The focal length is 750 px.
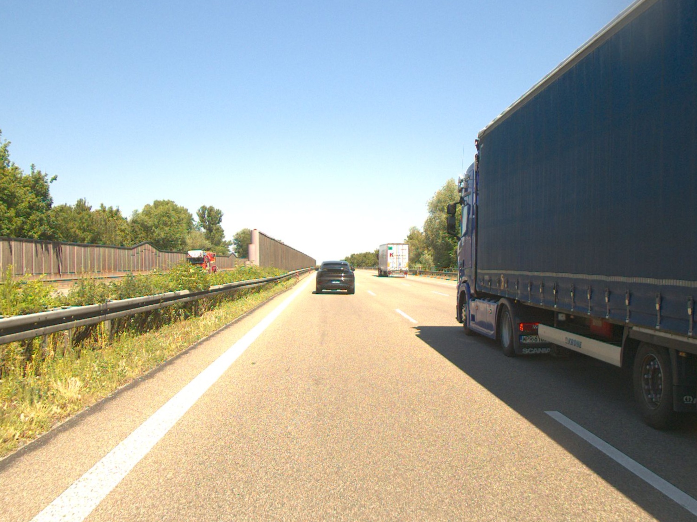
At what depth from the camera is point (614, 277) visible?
8.15 metres

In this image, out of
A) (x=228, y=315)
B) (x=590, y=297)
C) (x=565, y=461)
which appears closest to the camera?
(x=565, y=461)

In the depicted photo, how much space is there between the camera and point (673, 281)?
682cm

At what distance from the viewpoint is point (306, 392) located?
9.00 m

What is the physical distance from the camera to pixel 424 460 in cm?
586

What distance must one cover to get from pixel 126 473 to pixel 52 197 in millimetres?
63205

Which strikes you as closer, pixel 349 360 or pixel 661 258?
pixel 661 258

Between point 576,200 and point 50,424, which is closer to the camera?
point 50,424

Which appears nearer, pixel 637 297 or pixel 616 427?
pixel 616 427

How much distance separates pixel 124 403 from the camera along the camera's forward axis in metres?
8.08

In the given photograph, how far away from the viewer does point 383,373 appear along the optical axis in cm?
1053

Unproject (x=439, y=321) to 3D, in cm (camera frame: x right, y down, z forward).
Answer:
(246, 156, 2026)

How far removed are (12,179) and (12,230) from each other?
3.99 metres

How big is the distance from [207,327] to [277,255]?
50.3 meters

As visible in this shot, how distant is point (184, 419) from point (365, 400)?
2.14 meters

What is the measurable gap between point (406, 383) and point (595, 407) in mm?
2477

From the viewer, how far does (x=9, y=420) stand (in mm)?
6614

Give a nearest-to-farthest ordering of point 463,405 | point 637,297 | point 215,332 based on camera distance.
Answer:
point 637,297, point 463,405, point 215,332

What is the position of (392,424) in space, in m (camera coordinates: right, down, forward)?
(0.42, 1.50, 7.18)

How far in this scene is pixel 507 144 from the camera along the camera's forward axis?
13.0 m

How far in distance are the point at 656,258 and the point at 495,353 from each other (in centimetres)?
622

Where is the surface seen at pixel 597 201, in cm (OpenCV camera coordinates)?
(289, -66, 872)

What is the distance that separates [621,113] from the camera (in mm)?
8023
